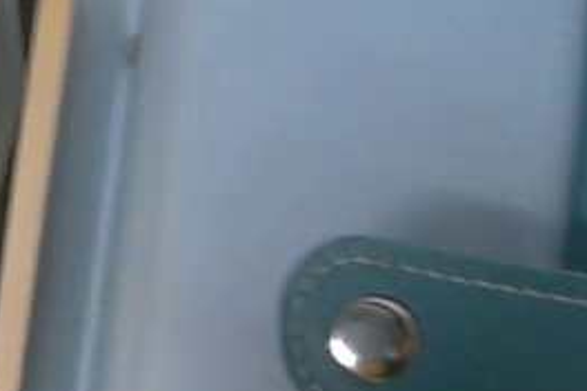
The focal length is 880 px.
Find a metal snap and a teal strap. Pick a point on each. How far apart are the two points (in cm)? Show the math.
Metal snap: at (374, 343), depth: about 10.6 cm
Teal strap: at (554, 363), depth: about 10.2 cm
Difference across the image: about 2.1 cm
Depth difference = 10.6 - 10.2 = 0.4 cm
Distance = sqrt(difference across the image^2 + depth difference^2) = sqrt(2.1^2 + 0.4^2) = 2.1 cm
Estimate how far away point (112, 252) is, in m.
0.13
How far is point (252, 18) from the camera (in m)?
0.12
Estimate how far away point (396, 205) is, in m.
0.11
